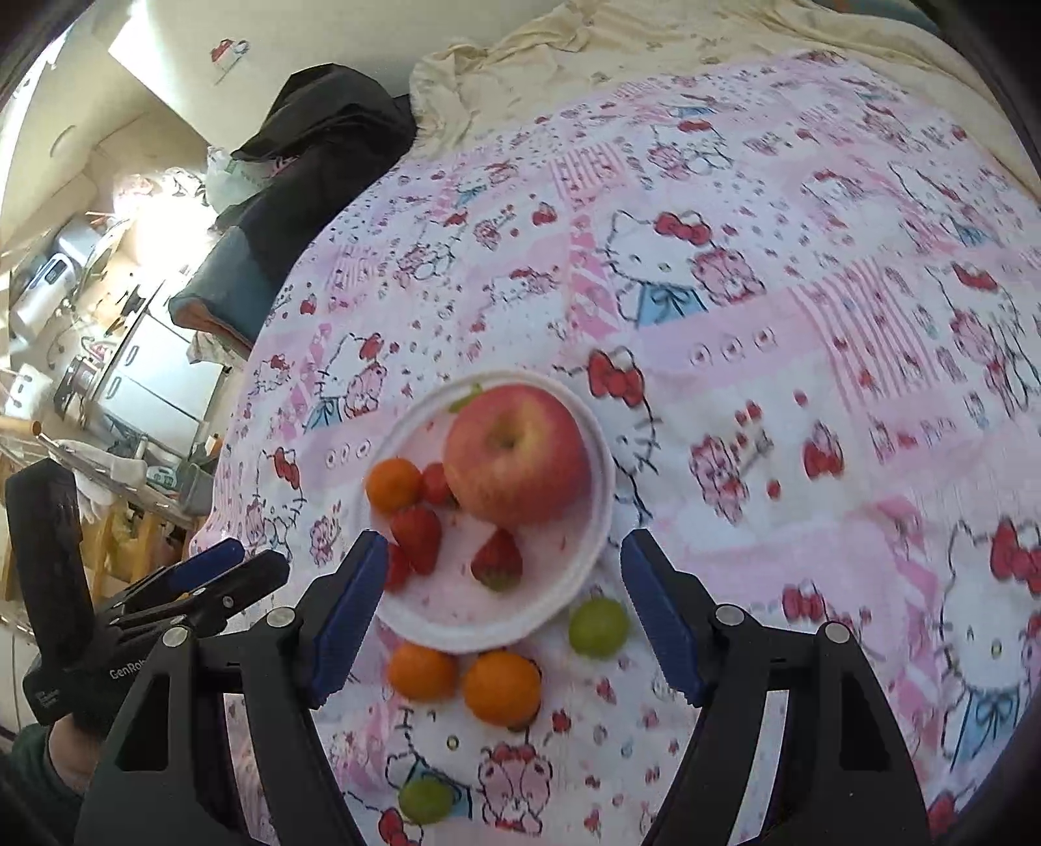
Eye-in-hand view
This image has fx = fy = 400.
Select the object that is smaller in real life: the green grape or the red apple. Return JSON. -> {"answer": "green grape"}
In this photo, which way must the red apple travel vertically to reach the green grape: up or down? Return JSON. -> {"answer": "down"}
